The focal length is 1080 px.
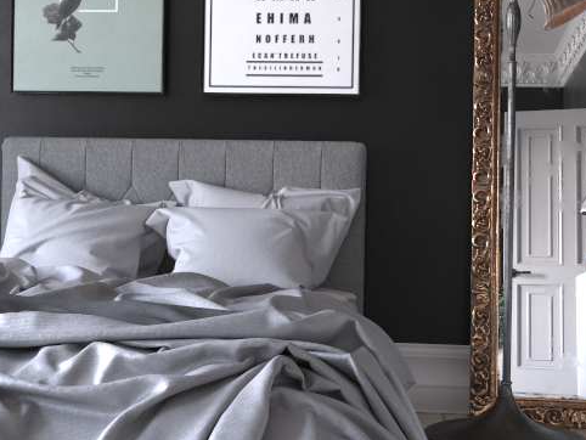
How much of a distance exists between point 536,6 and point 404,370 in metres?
1.91

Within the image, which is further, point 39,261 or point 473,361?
point 473,361

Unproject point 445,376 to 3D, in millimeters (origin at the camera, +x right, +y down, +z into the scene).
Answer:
(735, 751, 5251)

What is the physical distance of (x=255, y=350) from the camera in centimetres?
282

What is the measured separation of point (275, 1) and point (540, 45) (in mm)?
1284

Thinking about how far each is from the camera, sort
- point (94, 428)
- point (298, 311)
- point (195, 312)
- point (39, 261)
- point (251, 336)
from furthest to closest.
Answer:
point (39, 261) → point (298, 311) → point (195, 312) → point (251, 336) → point (94, 428)

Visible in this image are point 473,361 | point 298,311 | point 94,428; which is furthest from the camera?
point 473,361

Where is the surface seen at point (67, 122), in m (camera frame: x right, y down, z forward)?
(-1.14, -0.49, 5.39)

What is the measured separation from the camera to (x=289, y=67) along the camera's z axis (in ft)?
17.1

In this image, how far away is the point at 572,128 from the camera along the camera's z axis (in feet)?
16.6

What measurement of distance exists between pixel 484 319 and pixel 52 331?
8.31 feet

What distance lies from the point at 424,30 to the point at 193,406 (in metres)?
3.02

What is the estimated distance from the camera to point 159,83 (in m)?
5.28

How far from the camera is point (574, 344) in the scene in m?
5.03

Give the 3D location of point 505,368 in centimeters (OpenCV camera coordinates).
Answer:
(89, 62, 457)

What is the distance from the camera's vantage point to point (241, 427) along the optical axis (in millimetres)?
2558

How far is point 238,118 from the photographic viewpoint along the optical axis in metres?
5.31

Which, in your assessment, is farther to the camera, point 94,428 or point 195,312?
point 195,312

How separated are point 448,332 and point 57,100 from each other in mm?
2253

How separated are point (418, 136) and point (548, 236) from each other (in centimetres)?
77

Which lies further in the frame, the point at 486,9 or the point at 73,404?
the point at 486,9

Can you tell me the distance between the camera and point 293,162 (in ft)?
16.8

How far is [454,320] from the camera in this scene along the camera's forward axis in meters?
5.26
